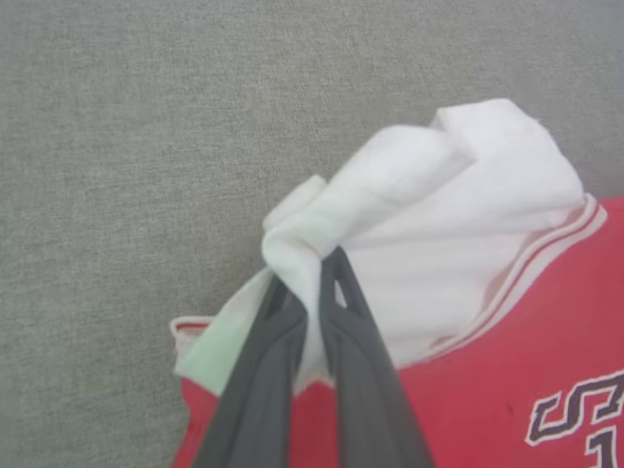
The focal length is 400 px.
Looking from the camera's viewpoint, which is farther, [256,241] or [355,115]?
[355,115]

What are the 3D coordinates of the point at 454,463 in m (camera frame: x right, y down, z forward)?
(0.062, 0.099, 0.170)

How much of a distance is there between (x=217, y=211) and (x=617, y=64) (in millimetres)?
323

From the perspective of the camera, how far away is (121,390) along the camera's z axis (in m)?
0.157

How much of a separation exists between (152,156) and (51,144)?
4.4 centimetres

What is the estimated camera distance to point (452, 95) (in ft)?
0.785

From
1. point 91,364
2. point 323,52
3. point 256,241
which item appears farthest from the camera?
point 323,52

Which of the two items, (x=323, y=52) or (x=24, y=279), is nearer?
(x=24, y=279)

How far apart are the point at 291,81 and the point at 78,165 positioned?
0.115m

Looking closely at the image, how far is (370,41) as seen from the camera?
24.4cm

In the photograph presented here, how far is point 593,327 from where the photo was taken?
0.683ft

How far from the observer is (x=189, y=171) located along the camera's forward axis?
7.52 inches

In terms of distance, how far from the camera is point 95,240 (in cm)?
17.2

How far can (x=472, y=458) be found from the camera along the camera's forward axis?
0.176 metres

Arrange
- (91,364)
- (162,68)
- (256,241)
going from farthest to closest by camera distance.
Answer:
(162,68), (256,241), (91,364)

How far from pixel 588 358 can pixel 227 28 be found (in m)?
0.267

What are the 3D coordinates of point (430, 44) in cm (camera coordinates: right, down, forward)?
(7.7, -12.4, 25.4)

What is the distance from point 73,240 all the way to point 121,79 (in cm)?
8.6

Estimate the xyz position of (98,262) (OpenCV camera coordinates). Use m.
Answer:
(-0.089, 0.012, 0.170)

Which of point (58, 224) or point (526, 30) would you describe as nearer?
point (58, 224)

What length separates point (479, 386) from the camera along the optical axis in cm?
18.7

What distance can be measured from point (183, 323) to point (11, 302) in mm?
67

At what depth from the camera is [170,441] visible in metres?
0.155
